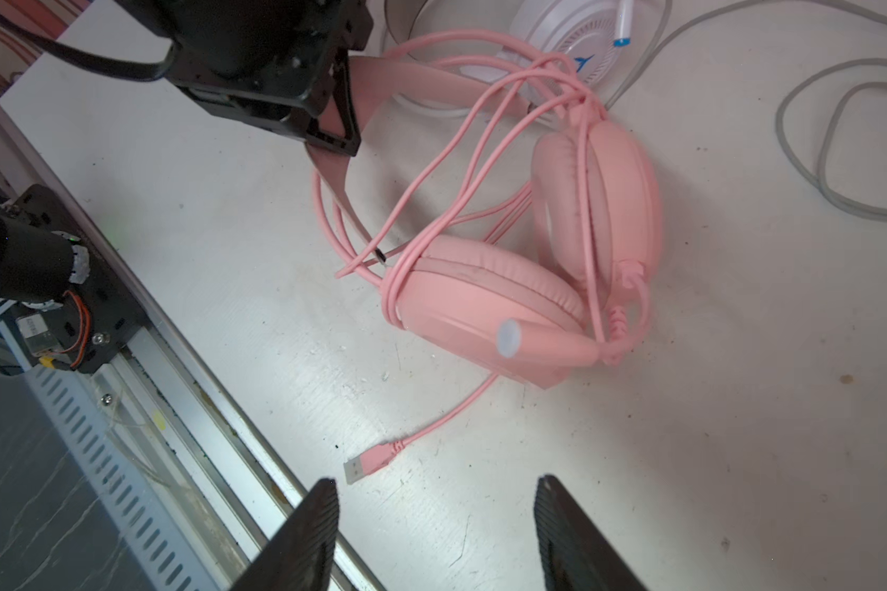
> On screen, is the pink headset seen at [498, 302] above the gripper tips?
Yes.
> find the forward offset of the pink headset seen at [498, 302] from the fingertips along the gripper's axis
2.9in.
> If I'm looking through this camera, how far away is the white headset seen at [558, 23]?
About 9.3in.
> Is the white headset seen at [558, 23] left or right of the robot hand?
Easy: right.
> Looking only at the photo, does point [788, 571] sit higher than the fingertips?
No.
